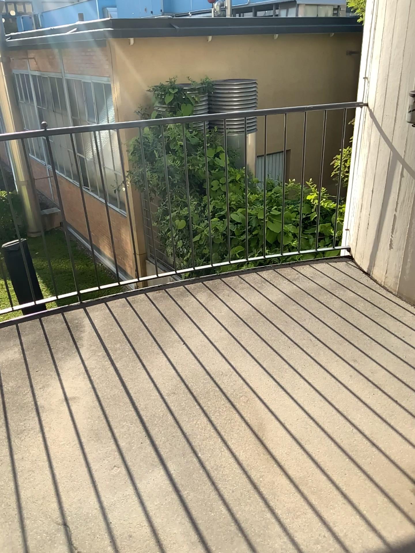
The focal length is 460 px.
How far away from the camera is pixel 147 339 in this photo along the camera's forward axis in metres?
2.48

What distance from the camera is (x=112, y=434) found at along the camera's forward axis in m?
1.87

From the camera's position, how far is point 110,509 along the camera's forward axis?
5.12ft

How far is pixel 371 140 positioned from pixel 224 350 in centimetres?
159

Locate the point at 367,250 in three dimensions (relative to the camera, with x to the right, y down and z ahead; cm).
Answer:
(104, -16, 302)

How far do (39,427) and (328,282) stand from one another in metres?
1.90

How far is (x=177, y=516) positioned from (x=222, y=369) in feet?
2.62

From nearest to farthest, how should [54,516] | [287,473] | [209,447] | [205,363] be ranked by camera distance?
[54,516]
[287,473]
[209,447]
[205,363]

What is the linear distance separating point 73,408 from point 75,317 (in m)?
0.77

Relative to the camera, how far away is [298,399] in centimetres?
203

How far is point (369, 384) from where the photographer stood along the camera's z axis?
2098 mm

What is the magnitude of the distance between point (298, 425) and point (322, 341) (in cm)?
62

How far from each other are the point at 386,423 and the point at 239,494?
70 centimetres

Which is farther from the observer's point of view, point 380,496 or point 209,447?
point 209,447

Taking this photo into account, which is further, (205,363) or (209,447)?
(205,363)

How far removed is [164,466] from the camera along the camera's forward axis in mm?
1718

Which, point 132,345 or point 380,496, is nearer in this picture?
point 380,496

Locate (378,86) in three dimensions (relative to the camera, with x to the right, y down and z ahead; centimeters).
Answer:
(98, -109, 267)

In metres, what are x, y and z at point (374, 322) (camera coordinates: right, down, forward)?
(0.91, 0.26, 2.54)

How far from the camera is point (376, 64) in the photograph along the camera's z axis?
2686 millimetres

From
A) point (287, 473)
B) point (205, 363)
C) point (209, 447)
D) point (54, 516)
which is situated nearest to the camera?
point (54, 516)

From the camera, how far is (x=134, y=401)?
2037 millimetres

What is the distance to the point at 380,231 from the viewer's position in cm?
282
